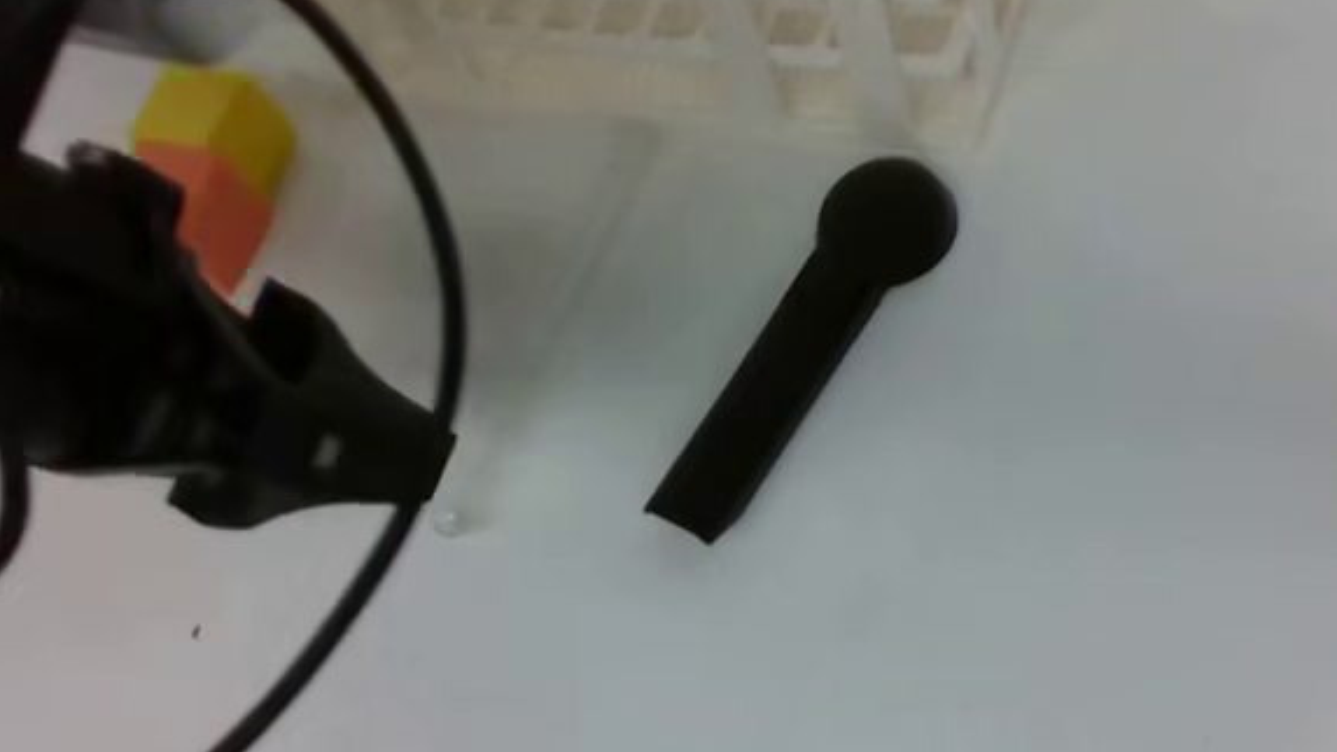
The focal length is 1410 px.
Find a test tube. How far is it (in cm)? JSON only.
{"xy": [558, 330], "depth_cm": 46.4}
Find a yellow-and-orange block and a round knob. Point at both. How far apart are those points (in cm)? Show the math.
Yellow-and-orange block: pixel (218, 155), depth ≈ 46.2 cm
Round knob: pixel (887, 223), depth ≈ 43.7 cm
Offset across the image ≈ 21.5 cm
Depth offset = 46.2 - 43.7 = 2.5 cm
Distance = sqrt(offset across the image^2 + depth offset^2) = sqrt(21.5^2 + 2.5^2) = 21.6 cm
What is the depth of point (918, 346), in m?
0.430
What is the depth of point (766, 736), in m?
0.396
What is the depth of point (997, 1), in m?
0.447
